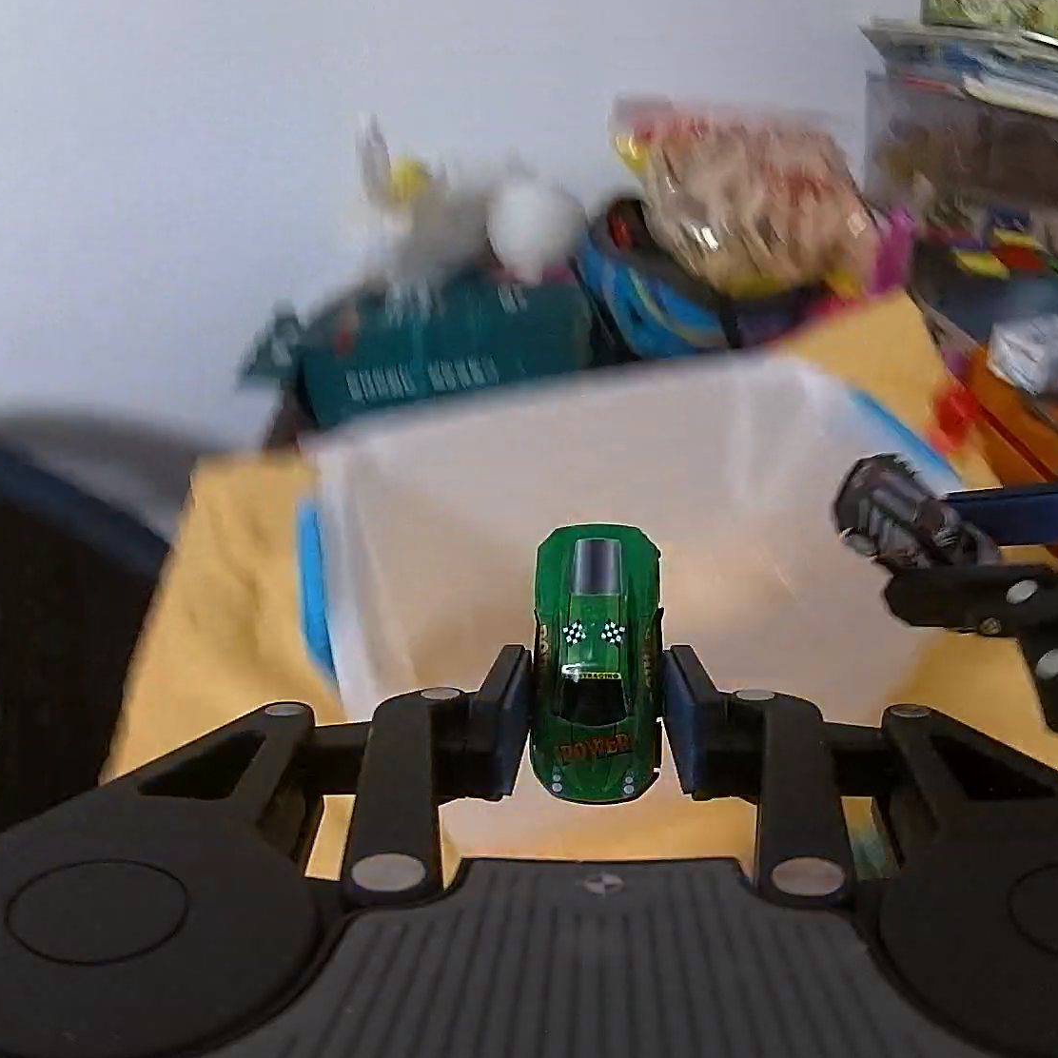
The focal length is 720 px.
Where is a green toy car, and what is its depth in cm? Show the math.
Position in the image: (595, 675)
Edges: (594, 805), (600, 524)
Apparent size = sqrt((600 - 594)^2 + (805 - 524)^2) = 281 px
Actual size: about 5.4 cm
Distance = focal length * actual size / apparent size = 720 * 5.4 / 281 = 13.8 cm
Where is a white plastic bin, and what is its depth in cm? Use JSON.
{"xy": [426, 532], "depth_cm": 35.1}
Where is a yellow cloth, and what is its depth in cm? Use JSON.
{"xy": [217, 570], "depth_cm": 40.9}
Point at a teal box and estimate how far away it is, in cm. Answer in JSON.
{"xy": [445, 361], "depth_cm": 59.3}
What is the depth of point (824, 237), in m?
0.580
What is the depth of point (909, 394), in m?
0.435
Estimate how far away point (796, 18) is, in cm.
59.6
